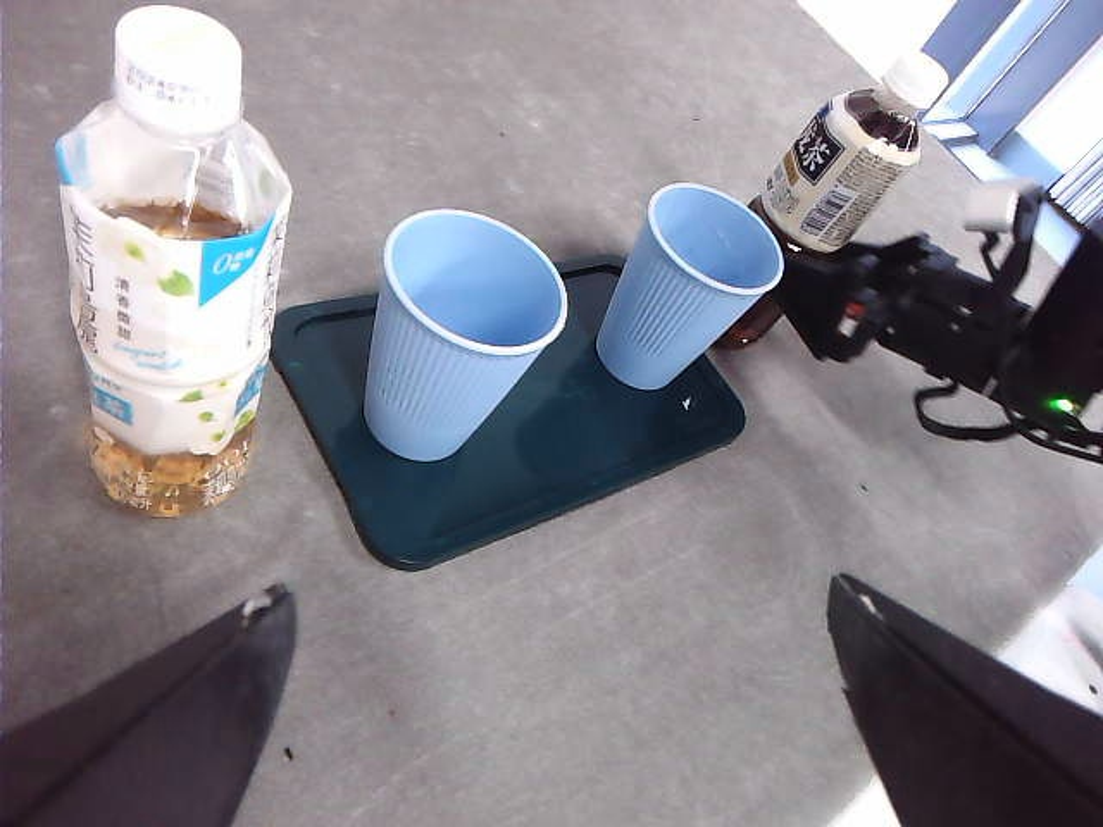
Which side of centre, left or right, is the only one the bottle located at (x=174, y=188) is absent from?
Right.

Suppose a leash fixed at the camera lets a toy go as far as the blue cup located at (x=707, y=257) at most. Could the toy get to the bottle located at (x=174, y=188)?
Yes.

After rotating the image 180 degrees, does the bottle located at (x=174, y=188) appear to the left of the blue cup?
No.

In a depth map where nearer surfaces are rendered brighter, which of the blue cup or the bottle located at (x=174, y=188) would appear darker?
The blue cup.

